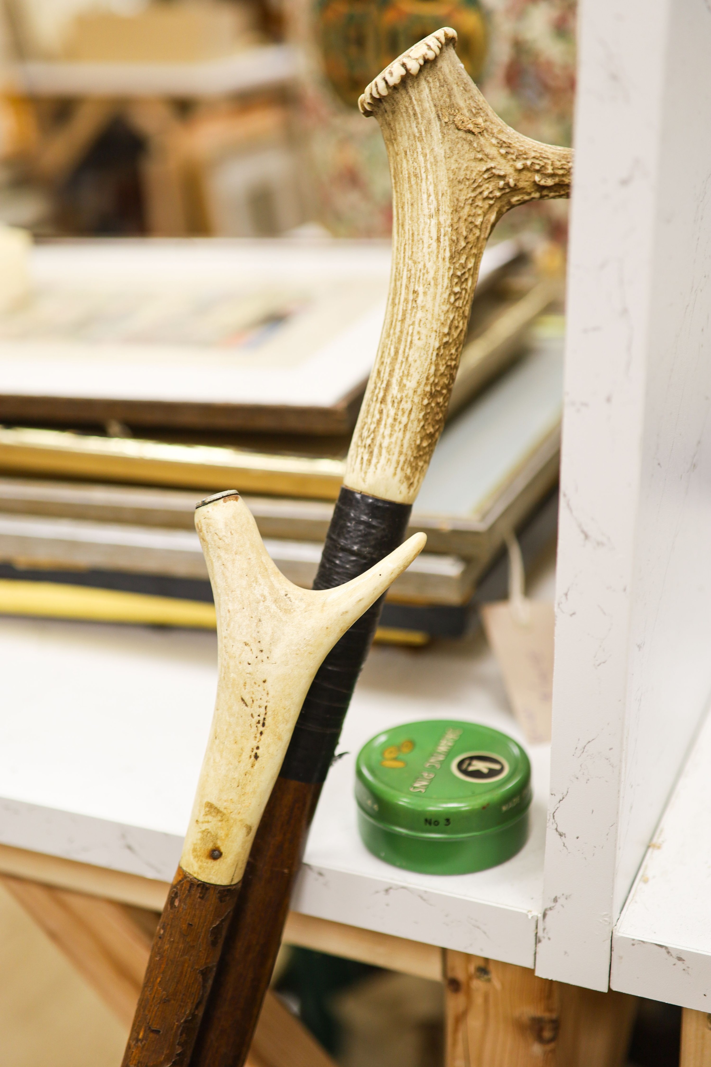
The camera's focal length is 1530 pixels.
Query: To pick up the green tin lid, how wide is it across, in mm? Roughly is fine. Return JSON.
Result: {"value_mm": 70}
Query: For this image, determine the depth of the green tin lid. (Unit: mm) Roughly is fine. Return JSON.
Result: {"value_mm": 600}
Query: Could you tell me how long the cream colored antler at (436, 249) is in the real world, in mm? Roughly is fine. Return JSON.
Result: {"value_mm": 166}
